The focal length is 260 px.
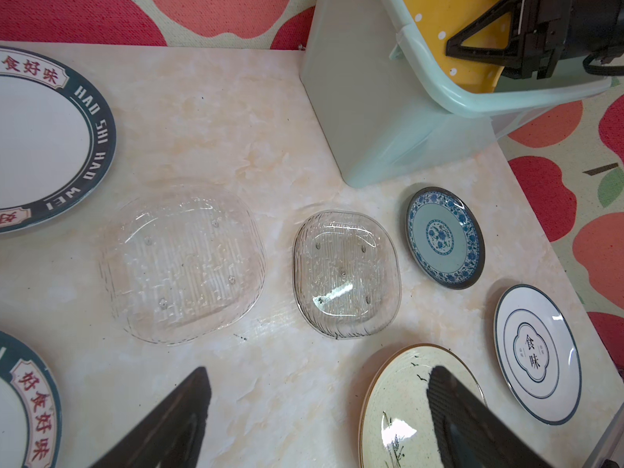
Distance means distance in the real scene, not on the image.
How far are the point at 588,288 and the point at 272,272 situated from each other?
655 millimetres

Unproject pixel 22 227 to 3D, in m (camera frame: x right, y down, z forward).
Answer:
(-0.245, -0.006, 0.231)

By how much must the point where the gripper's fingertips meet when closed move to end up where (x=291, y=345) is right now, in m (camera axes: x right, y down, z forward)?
(-0.025, 0.065, 0.195)

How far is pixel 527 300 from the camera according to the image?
41.6 centimetres

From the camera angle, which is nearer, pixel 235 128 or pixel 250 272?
pixel 250 272

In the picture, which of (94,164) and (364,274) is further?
(364,274)

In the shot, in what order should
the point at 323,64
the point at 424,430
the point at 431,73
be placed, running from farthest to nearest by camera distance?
the point at 323,64
the point at 424,430
the point at 431,73

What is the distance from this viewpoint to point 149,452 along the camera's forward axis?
6.4 cm

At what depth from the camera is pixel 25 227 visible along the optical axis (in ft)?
0.76

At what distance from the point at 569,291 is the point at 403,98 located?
0.51 metres

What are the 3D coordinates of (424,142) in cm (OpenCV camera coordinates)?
(13.2, -10.0, 30.1)

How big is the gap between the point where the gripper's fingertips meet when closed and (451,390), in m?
0.04

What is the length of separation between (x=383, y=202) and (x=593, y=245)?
465 millimetres

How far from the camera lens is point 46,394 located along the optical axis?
0.687 ft

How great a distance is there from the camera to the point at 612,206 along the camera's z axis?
45.6cm

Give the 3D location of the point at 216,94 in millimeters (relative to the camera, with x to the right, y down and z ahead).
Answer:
(-126, -174, 349)

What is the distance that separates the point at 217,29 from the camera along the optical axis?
369 mm

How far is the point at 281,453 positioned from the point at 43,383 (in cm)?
20.5

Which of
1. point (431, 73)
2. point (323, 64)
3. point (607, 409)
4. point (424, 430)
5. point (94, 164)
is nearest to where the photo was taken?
point (431, 73)

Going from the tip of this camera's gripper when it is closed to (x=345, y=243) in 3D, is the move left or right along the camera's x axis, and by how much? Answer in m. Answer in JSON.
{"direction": "right", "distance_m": 0.042}

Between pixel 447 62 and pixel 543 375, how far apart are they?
44.9 cm

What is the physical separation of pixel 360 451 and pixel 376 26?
38.8 cm

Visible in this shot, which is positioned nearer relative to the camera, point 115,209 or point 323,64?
point 115,209

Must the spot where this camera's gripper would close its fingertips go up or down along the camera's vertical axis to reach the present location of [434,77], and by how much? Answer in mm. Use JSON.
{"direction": "up", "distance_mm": 165}

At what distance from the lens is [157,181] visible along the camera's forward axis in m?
0.29

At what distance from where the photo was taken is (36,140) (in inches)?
10.38

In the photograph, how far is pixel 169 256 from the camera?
0.905ft
